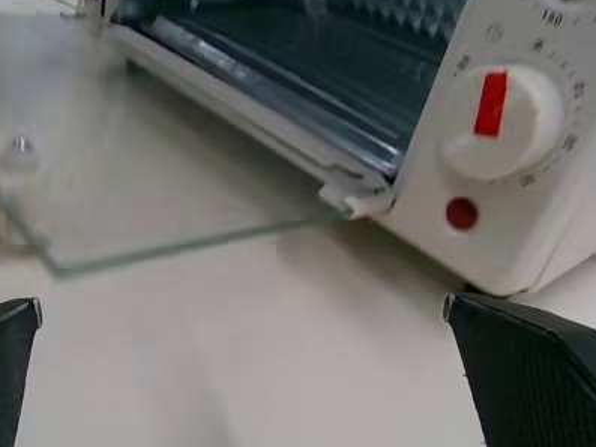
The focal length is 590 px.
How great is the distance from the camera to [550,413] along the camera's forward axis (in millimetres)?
76

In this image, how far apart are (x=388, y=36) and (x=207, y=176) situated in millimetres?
261

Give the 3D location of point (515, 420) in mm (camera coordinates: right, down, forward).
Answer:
(30, 27, 84)

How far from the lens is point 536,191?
0.228 meters

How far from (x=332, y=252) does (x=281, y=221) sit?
0.089 feet

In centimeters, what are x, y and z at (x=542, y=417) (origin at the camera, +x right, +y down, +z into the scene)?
(3.1, 2.5, 7.8)

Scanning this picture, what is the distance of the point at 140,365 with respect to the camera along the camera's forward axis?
18.4 cm

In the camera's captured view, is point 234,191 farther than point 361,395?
Yes

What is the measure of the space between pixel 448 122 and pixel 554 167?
0.041 metres

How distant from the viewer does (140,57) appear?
0.331 meters

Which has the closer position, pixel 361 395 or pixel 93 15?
pixel 361 395

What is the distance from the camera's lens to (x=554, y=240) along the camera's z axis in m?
0.237

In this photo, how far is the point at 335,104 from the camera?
33.9 centimetres

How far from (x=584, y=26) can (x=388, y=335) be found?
126 millimetres

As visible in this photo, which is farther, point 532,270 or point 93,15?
point 93,15

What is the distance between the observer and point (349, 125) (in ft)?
1.031

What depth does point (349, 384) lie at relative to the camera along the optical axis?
0.670ft

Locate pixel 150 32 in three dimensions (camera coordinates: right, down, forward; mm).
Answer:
(-90, -117, 361)

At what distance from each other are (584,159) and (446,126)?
0.048 meters

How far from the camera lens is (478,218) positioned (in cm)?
24.2

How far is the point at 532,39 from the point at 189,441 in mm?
179
